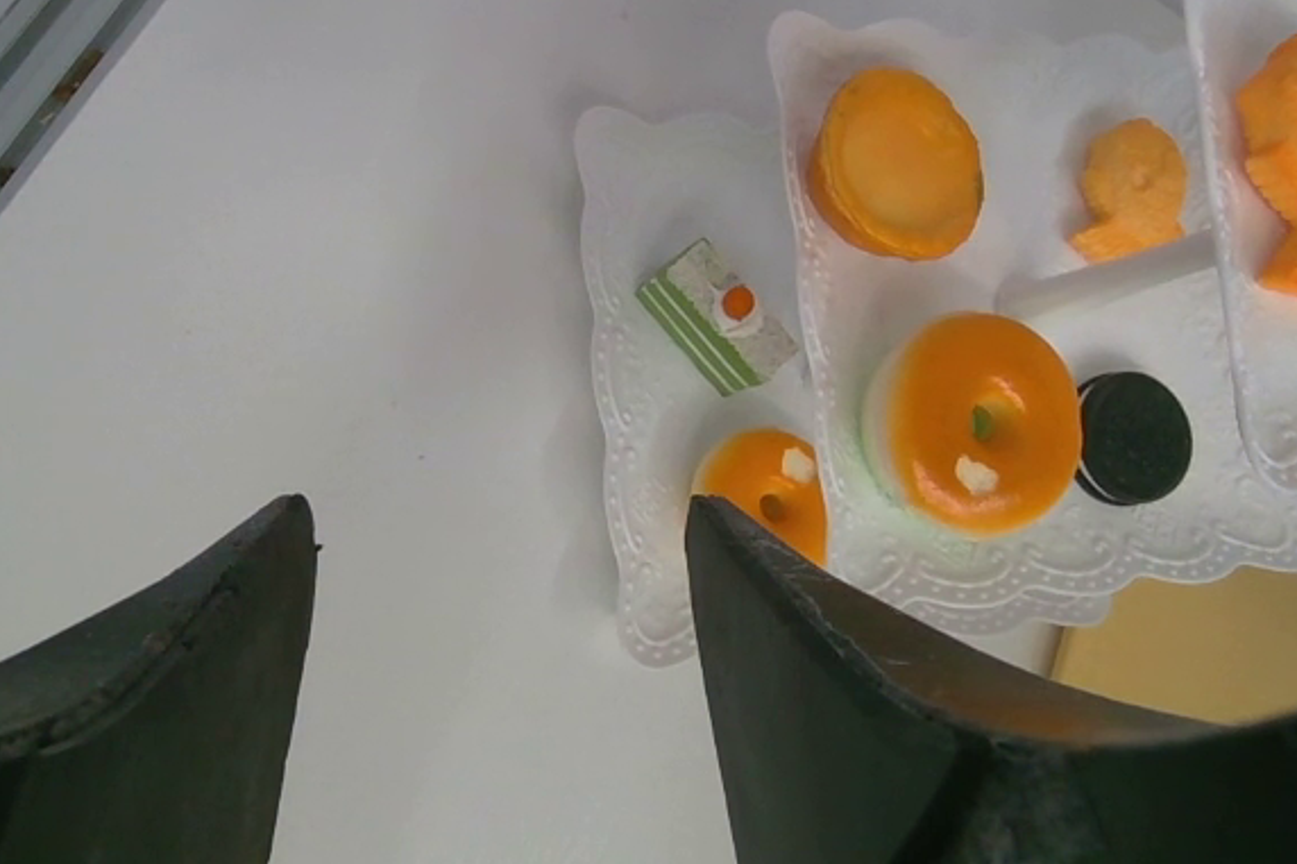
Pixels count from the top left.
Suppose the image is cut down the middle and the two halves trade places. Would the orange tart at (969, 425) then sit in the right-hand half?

no

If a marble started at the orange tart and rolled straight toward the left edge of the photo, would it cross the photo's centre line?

yes

